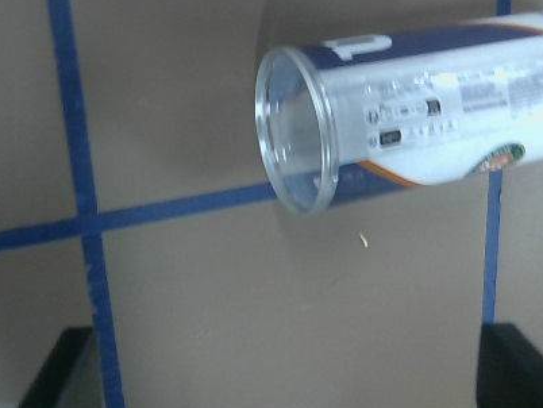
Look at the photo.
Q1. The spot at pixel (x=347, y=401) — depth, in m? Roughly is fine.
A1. ~0.39 m

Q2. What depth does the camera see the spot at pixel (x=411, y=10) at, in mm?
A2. ~331 mm

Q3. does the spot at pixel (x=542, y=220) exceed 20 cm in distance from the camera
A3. yes

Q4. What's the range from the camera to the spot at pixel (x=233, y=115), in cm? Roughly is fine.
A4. ~31 cm

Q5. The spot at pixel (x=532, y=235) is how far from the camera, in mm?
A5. ~411 mm

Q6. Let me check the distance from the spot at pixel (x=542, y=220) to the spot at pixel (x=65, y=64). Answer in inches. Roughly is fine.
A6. ~12 in

